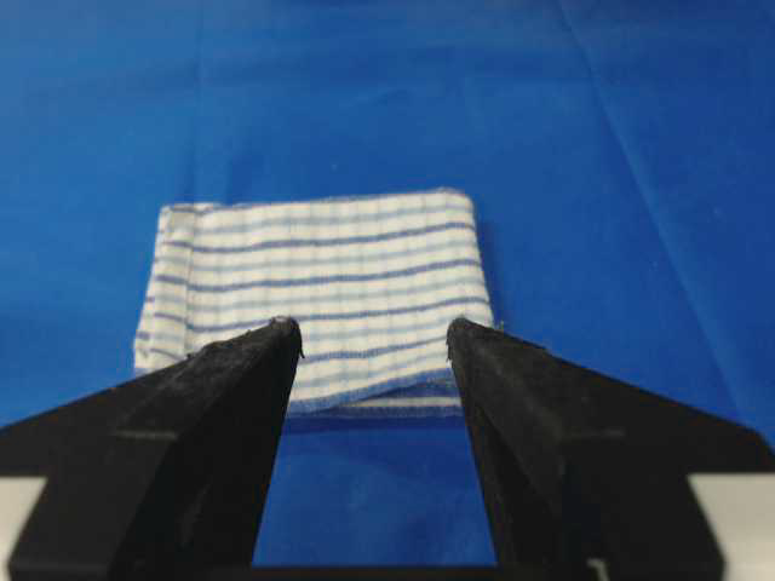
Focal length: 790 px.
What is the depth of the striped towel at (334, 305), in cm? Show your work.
True size ≈ 18.1 cm
Edge pixels: (141, 312), (489, 300)
Size in the image = √((489 - 141)² + (312 - 300)²) = 348 px
Depth = focal length · true size / size in the image = 790 · 18.1 / 348 = 41.1 cm
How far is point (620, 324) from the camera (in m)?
0.420
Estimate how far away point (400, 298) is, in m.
0.425
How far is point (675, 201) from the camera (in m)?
0.484
